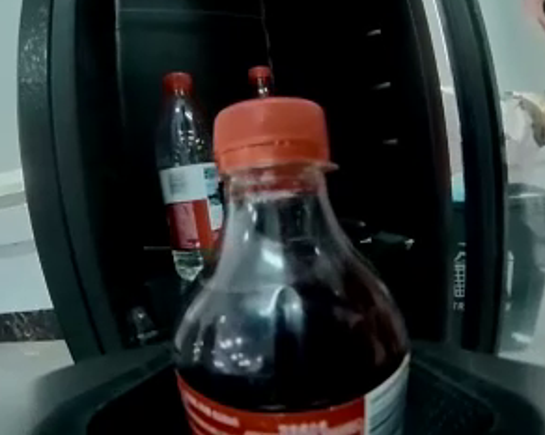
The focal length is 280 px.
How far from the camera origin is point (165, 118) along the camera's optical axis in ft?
0.961

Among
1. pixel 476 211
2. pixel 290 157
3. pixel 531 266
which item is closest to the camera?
pixel 290 157

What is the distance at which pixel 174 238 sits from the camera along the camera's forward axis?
0.993 feet

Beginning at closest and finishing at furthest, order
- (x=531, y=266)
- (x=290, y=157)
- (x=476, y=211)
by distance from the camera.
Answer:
1. (x=290, y=157)
2. (x=476, y=211)
3. (x=531, y=266)

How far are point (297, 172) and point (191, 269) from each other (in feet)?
0.814

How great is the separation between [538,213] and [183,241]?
505 mm

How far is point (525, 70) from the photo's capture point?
0.983 meters

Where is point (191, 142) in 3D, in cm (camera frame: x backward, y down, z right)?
(-29.0, -7.9, -8.8)

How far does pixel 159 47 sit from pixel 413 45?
0.395 m

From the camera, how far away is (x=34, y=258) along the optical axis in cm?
68.9

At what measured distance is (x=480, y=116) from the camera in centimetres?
22.4

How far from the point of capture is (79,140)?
0.514ft

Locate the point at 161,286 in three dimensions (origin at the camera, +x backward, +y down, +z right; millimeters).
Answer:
(-288, 74, -118)

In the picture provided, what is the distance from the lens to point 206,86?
457mm

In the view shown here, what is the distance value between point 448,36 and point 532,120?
1019 millimetres

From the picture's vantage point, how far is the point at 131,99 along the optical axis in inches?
15.89

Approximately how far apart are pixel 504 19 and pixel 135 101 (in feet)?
5.725

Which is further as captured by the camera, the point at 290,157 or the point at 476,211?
the point at 476,211

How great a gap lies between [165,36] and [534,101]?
4.392 ft

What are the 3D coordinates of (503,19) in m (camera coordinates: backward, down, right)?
(-0.976, -1.015, 1.184)

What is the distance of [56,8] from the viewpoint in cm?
12.6

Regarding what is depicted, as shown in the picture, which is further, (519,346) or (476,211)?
(519,346)
